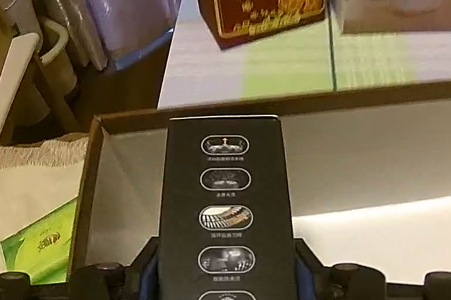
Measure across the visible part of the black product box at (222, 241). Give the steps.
Actual size ≈ 4.0 cm
Edge pixels: (159, 241), (292, 241)
Apparent size = 292 - 159 = 133 px
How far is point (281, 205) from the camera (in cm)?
13.6
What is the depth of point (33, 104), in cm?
115.8
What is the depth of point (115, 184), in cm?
20.7
